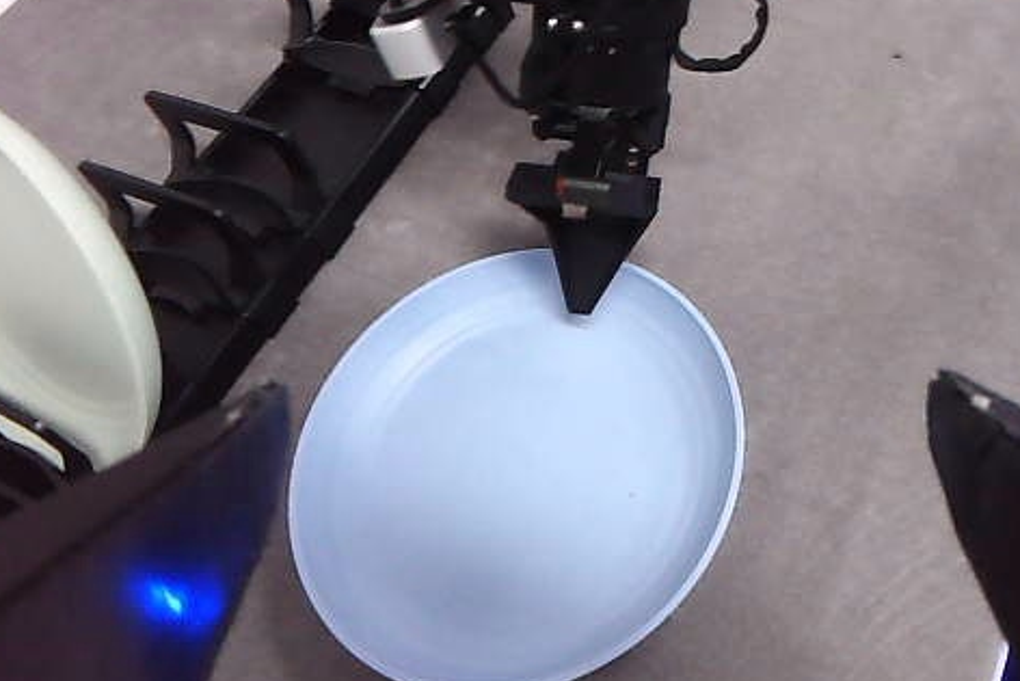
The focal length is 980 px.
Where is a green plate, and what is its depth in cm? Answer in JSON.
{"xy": [11, 262], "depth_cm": 46.3}
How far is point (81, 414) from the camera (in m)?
0.475
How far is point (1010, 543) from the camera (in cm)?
10.0
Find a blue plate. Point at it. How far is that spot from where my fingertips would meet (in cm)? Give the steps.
Where the fingertips would meet: at (610, 409), depth ~ 13.3 cm
Blue plate: at (511, 502), depth ~ 43.2 cm
Ahead = object depth - fingertip depth = 43.2 - 13.3 = 29.9 cm
Right of the fingertips ~ -4.4 cm
Down from the fingertips ~ 10.1 cm
Distance = sqrt(ahead**2 + right**2 + down**2) = sqrt(29.9**2 + (-4.4)**2 + 10.1**2) = 31.9 cm
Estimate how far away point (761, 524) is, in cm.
40.4
